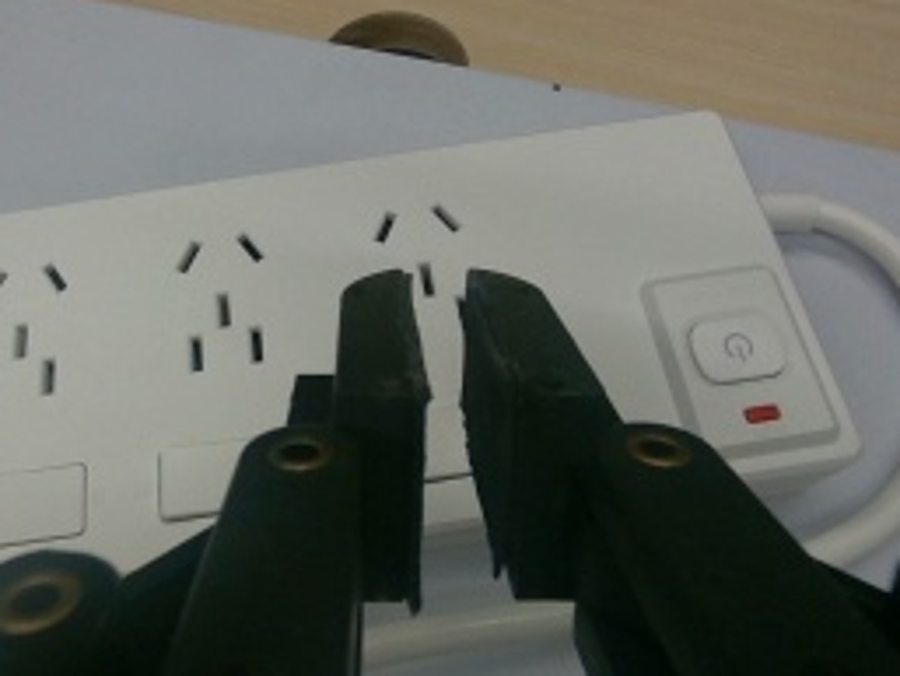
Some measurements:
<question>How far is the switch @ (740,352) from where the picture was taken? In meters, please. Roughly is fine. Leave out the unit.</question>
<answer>0.15</answer>
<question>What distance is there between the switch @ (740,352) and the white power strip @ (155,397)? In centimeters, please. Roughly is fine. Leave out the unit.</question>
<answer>12</answer>
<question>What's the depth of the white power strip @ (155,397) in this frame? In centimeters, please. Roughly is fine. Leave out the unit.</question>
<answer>16</answer>
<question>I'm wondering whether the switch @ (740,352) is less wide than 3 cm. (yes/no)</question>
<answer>Yes</answer>
